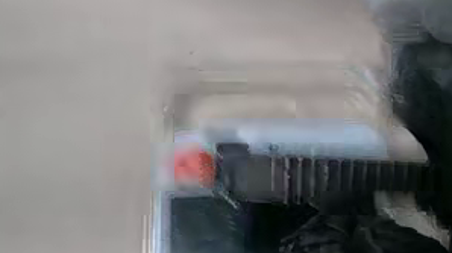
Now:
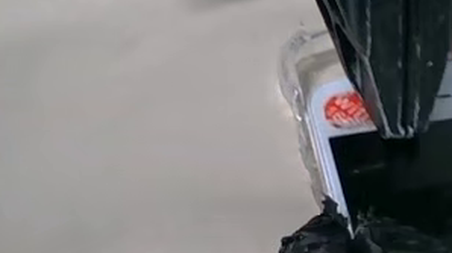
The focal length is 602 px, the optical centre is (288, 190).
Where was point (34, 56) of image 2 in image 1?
out of view
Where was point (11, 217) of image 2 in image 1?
out of view
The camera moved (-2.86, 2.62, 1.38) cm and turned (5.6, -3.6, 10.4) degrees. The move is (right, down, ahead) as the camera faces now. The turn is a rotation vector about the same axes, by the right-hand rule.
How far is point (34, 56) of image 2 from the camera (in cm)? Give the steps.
Same point in image 1: out of view, so can't triangulate
Depth by eye ~ 15.3 cm
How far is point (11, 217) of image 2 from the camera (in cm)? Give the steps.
Same point in image 1: out of view, so can't triangulate
Depth by eye ~ 13.3 cm
